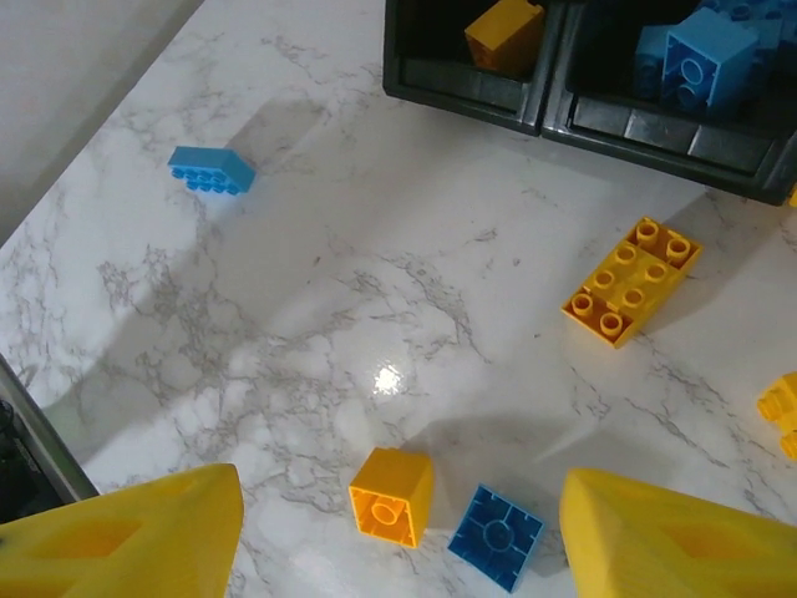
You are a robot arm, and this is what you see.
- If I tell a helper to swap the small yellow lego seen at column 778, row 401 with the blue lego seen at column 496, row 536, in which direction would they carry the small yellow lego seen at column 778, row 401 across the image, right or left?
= left
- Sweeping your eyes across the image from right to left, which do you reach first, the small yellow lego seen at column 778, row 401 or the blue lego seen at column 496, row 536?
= the small yellow lego
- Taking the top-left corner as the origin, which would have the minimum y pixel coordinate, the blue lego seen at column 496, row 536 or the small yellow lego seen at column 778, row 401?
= the small yellow lego
